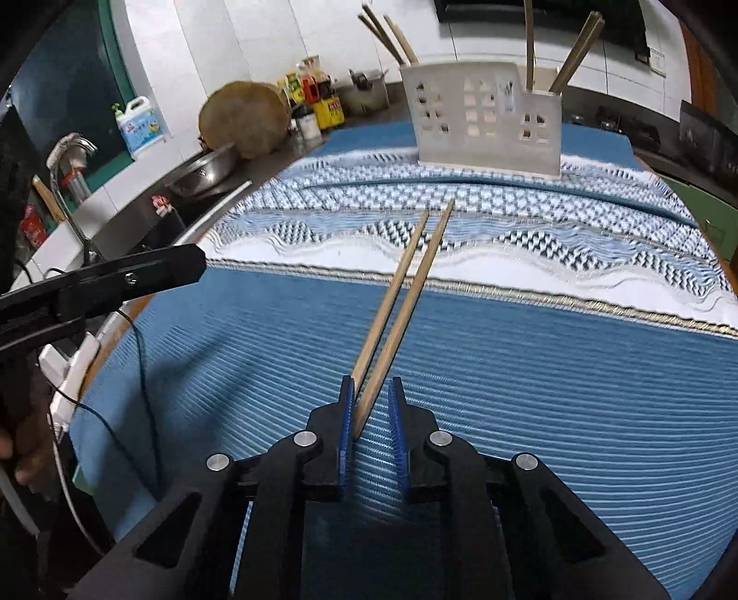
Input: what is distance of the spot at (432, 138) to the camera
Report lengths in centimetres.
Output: 30.5
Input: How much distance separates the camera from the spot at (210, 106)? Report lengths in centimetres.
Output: 66.7
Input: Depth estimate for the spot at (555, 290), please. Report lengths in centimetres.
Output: 16.2
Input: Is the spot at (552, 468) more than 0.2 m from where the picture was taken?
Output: Nope.
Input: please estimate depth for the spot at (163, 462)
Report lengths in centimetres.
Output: 14.1
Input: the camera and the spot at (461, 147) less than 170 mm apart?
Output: Nope.
